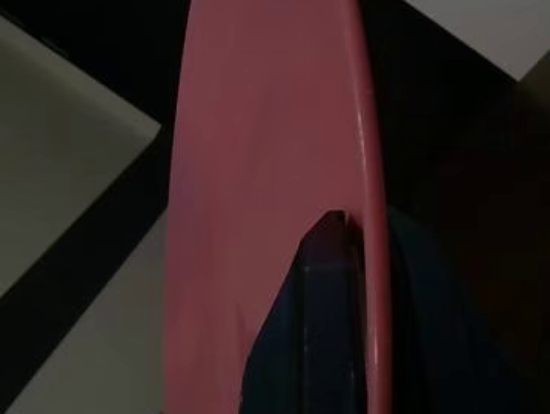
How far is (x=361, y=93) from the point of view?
0.080 m

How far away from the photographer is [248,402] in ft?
0.237

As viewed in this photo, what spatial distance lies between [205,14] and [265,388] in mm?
148

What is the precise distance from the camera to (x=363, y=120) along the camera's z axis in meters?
0.080

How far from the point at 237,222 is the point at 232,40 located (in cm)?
5.2

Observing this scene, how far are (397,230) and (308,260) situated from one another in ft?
0.045

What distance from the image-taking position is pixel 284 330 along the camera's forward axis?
7.7 centimetres

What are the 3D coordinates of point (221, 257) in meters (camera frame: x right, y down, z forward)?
(-0.016, 0.015, 0.191)

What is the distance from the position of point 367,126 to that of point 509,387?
34 mm

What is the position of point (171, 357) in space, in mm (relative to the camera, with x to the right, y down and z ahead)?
(-38, 54, 234)

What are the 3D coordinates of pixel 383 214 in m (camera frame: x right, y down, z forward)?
(0.013, 0.001, 0.075)

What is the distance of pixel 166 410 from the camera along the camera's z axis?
0.237m

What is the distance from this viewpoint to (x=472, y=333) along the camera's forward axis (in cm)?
7.3

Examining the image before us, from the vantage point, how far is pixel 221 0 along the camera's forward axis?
0.587ft

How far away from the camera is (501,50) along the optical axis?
38.66 inches

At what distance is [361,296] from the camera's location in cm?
7.8
